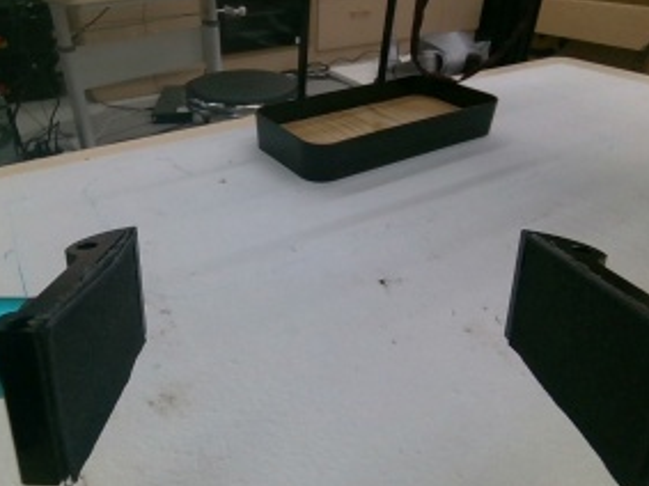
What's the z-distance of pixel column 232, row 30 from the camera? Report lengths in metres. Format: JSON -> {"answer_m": 2.62}
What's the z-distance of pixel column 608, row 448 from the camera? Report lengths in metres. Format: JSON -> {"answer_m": 0.08}
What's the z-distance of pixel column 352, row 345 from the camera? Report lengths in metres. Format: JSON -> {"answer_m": 0.24}
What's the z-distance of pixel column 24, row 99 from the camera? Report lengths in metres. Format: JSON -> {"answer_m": 2.36}
